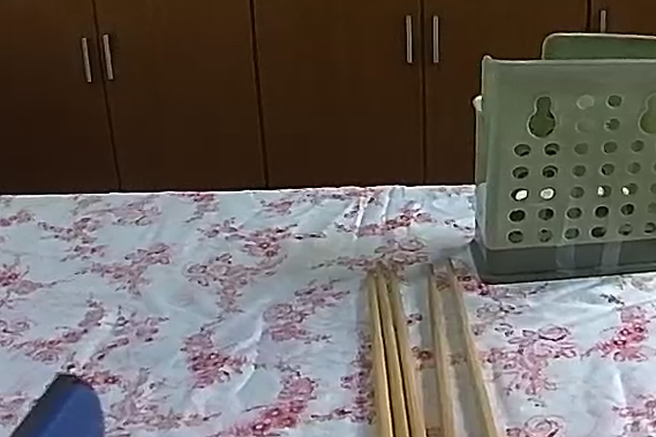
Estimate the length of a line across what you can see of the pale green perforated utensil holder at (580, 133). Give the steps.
Real size: about 15.6 cm
Edge pixels: (586, 275), (589, 34)
Apparent size = sqrt((589 - 586)^2 + (275 - 34)^2) = 241 px
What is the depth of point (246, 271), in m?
0.45
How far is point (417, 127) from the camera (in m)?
1.63
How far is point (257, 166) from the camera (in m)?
1.66
